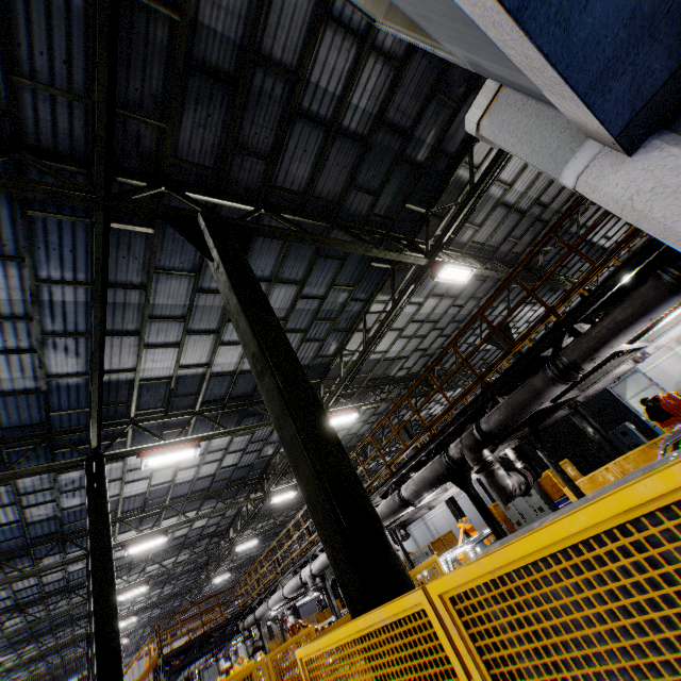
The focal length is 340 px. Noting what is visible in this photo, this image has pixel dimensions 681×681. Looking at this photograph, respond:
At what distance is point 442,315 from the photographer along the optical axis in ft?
48.8

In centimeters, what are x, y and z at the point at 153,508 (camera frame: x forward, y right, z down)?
(1569, -860, 772)

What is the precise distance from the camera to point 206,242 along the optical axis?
5348 mm

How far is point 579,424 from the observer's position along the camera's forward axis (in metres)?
13.2

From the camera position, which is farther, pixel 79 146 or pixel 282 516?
pixel 282 516

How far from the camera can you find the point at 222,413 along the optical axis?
12578 mm

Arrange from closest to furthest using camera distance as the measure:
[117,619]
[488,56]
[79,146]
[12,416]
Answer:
[488,56] → [79,146] → [117,619] → [12,416]

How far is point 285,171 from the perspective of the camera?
703cm

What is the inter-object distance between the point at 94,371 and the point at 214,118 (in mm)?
5468

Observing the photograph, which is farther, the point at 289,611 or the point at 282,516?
the point at 282,516

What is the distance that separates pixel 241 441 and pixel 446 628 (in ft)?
47.0

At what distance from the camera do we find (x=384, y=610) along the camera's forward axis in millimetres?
2068

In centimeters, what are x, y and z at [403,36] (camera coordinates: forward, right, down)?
(372, 69, -332)

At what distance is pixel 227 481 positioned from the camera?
1748cm

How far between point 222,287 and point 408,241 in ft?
22.1

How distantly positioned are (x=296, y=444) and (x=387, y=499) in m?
6.76

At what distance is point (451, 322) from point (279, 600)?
14039 millimetres

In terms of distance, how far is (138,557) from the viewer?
768 inches

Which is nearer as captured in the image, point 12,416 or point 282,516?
point 12,416

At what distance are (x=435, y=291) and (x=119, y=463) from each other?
1307 centimetres

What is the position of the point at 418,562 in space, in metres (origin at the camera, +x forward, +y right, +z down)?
(20.19, 4.64, 13.15)

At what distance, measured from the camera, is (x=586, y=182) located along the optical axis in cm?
277

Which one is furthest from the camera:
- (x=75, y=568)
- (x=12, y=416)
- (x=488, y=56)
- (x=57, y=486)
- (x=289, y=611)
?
(x=289, y=611)
